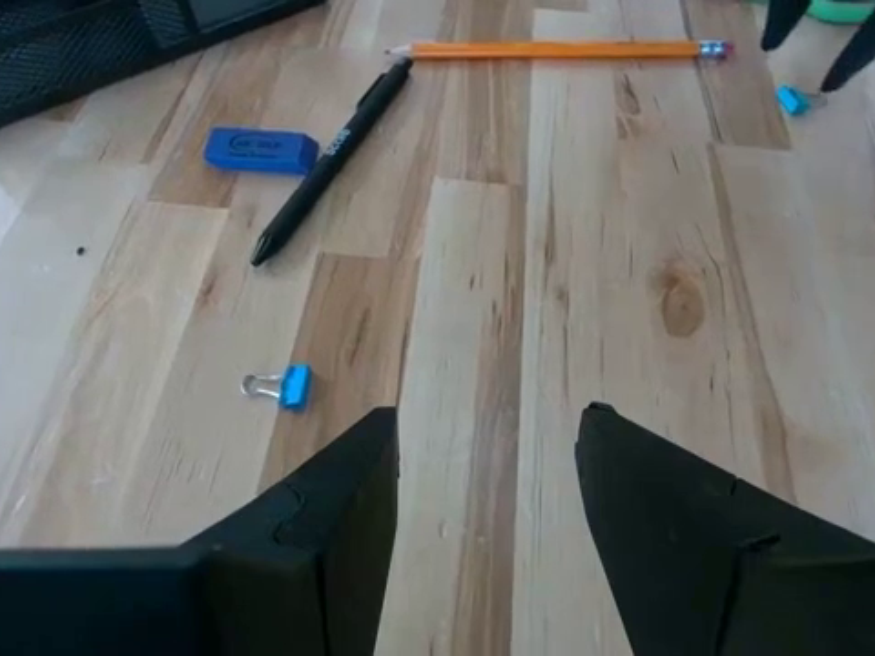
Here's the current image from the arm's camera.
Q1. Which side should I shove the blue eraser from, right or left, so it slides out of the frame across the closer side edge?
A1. Right.

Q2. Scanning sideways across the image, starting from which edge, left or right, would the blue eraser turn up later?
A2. Right.

